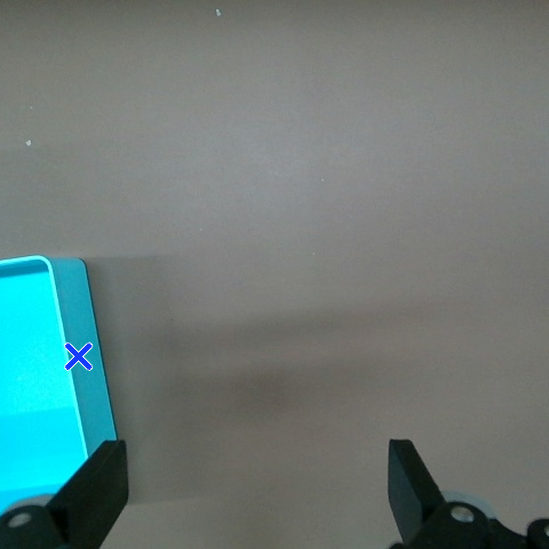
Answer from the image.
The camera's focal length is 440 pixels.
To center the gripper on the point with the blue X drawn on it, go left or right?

left

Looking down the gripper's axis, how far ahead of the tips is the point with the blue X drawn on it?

33.1 cm

